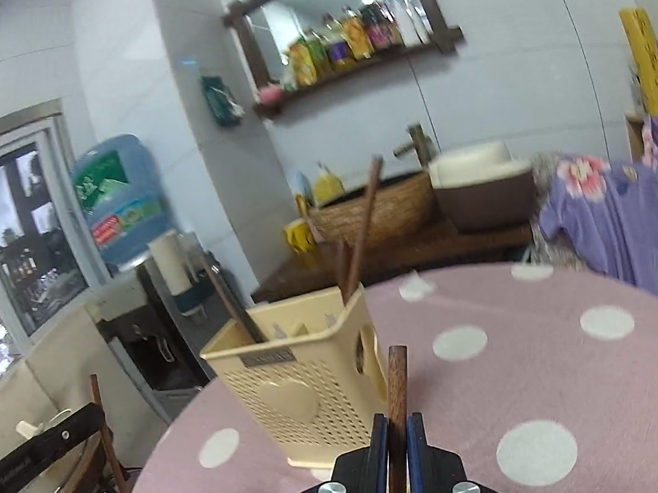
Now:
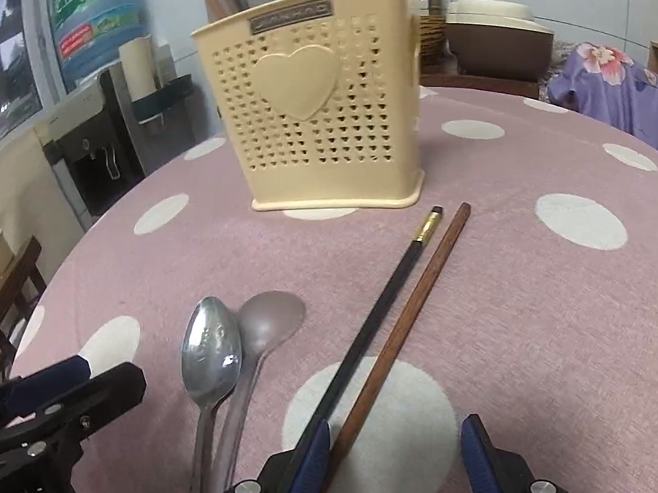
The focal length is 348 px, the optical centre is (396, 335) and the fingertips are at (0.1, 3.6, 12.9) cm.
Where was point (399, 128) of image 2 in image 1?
[371, 426]
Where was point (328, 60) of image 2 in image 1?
[307, 390]
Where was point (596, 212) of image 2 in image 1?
[553, 437]
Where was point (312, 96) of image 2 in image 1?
[306, 410]
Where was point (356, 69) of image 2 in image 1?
[328, 395]
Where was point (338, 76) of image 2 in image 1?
[318, 399]
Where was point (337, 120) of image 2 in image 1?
[328, 422]
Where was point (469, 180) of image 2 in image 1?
[447, 426]
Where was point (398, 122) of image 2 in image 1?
[369, 422]
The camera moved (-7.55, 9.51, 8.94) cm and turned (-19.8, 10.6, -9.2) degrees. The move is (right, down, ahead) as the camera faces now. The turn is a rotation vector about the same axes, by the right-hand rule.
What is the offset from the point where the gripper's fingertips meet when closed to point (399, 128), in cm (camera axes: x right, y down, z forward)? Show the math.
Same point in image 1: (371, 426)
Lens distortion: too large to triangulate
Depth ≈ 18.4 cm
Right of the camera ≈ 0.2 cm
Down from the camera ≈ -12.5 cm
From the fingertips = (right, down, depth) - fingertips = (0.2, -12.5, 18.4) - (0.1, 3.6, 12.9) = (0.1, -16.1, 5.5) cm
Between the fingers? no
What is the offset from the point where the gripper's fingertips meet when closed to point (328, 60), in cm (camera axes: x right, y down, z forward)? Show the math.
Same point in image 1: (307, 390)
Lens distortion: too large to triangulate
Depth ≈ 14.8 cm
Right of the camera ≈ -3.8 cm
Down from the camera ≈ -15.5 cm
From the fingertips = (right, down, depth) - fingertips = (-3.8, -15.5, 14.8) - (0.1, 3.6, 12.9) = (-3.9, -19.1, 1.9) cm
Between the fingers? no
